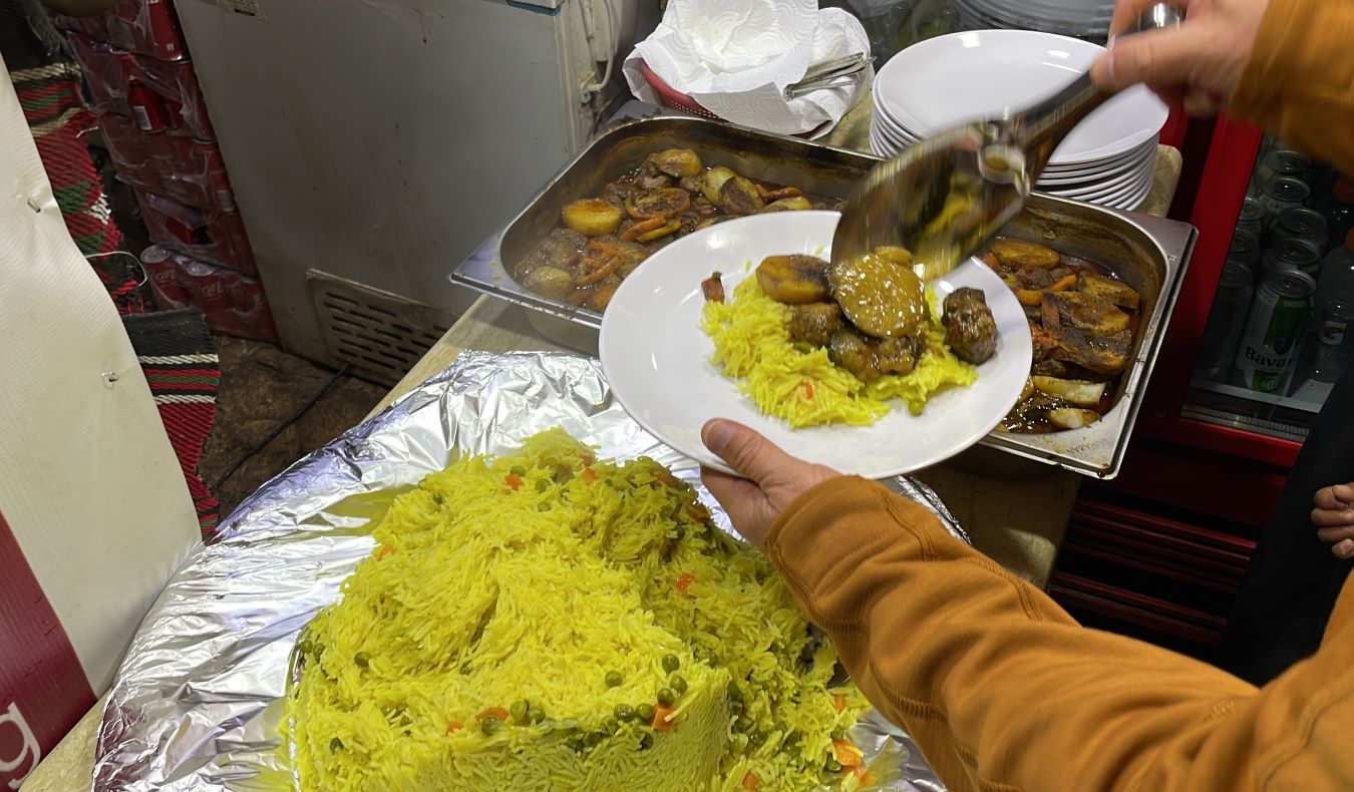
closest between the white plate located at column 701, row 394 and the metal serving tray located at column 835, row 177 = the white plate
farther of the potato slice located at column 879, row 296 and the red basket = the red basket
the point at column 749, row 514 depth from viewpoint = 0.819 meters
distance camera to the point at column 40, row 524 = 0.751 meters
